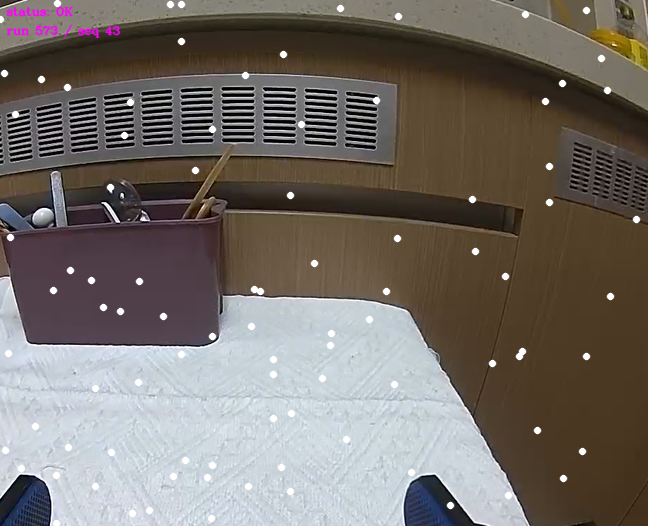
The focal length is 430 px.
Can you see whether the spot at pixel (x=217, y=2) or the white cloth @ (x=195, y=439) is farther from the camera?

the spot at pixel (x=217, y=2)

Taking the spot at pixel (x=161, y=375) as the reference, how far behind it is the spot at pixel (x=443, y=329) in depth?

around 17.5 centimetres

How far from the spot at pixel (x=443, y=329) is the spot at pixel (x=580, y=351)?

around 21.0 centimetres

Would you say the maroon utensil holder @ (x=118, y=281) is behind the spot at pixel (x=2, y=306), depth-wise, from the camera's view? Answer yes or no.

no

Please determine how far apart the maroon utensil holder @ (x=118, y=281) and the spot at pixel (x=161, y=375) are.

around 8.1 centimetres

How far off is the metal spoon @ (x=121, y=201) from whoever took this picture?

around 33.9 centimetres

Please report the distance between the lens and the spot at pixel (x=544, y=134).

around 40.6 centimetres

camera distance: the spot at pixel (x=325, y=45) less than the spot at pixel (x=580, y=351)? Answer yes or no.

yes

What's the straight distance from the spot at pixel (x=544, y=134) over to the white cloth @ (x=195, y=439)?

around 43.5 centimetres

